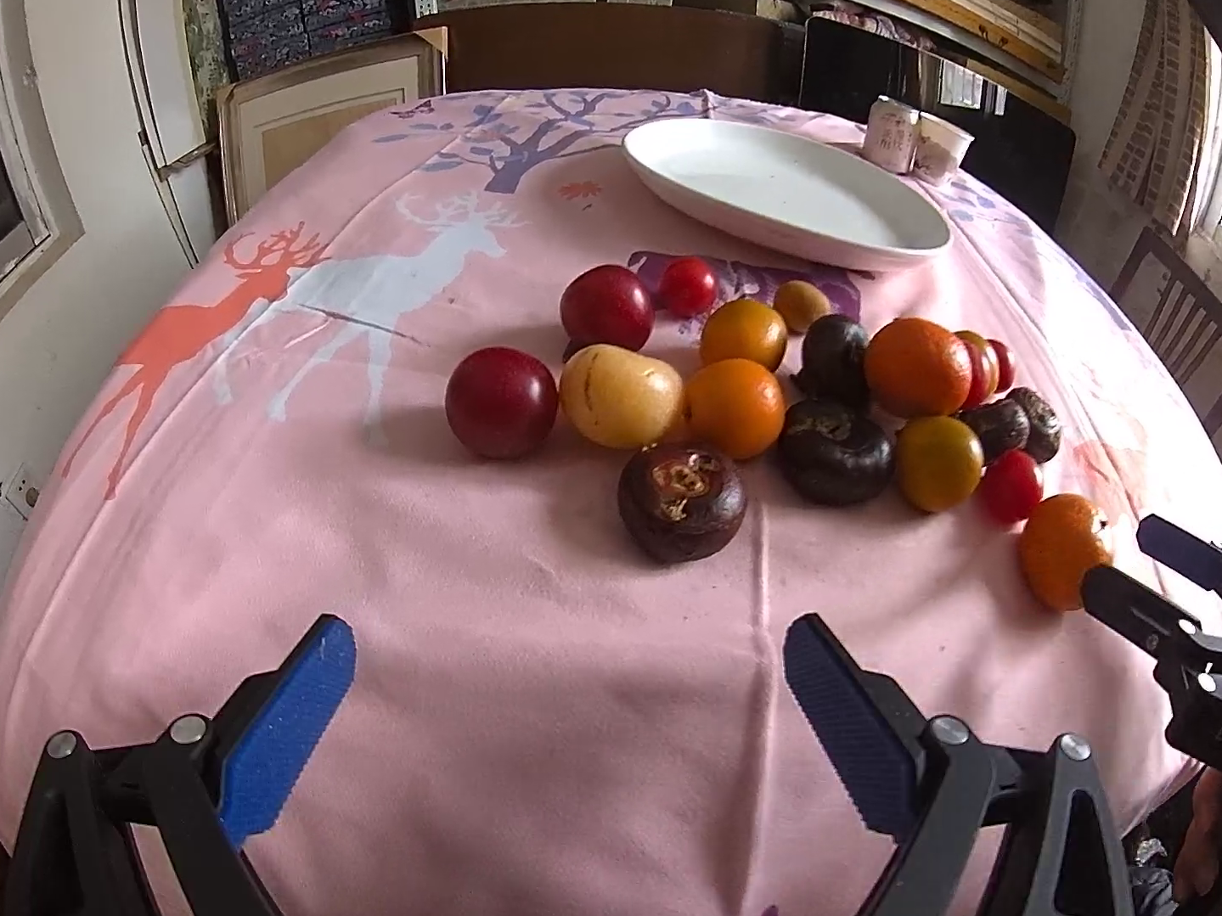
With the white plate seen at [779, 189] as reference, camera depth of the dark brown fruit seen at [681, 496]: closer.
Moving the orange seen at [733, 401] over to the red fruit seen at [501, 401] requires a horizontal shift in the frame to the left.
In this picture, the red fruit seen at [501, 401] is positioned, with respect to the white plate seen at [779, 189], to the left.
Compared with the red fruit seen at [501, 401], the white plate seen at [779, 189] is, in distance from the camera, farther.
